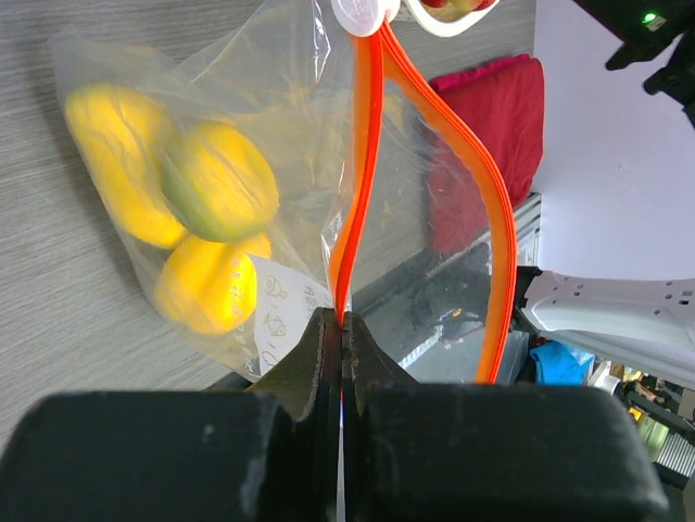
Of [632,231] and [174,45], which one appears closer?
[174,45]

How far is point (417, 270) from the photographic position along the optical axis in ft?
1.95

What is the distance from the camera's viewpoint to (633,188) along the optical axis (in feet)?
2.32

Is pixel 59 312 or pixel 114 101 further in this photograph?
pixel 59 312

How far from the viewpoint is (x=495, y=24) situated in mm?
585

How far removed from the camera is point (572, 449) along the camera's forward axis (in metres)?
0.03

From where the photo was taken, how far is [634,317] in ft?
1.42

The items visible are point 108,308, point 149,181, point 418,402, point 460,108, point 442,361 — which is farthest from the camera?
point 442,361

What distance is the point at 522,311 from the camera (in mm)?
540

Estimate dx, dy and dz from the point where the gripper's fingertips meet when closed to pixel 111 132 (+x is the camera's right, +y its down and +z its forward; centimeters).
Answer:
(-14.1, -9.8, 10.9)

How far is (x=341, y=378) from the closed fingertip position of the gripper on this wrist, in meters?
0.06

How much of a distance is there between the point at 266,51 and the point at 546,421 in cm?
38.3

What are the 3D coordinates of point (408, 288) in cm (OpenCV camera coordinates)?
(8.3, 3.5, 59.0)

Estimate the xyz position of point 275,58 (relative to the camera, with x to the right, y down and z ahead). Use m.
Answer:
(-0.062, -0.174, 0.360)

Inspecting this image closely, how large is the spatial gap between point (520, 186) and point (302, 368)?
665 millimetres

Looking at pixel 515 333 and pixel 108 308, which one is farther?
pixel 515 333

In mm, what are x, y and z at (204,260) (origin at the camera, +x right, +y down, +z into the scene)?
(-94, -2, 278)

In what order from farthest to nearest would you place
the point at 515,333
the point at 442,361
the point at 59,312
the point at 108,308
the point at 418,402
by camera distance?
the point at 515,333 → the point at 442,361 → the point at 108,308 → the point at 59,312 → the point at 418,402

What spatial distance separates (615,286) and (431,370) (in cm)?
31.4

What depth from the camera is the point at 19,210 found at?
0.883 ft

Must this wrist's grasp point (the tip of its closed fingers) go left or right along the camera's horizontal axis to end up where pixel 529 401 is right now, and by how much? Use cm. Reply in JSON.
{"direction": "right", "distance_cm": 1.8}

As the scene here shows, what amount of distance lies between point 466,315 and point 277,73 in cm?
50.9

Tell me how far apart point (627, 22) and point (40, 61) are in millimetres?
333

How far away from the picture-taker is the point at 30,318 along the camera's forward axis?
0.29 metres

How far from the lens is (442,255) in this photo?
629mm

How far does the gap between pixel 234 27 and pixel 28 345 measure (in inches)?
11.02

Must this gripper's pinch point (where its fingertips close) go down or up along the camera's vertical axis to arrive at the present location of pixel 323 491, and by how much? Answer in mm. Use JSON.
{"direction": "down", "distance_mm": 18}
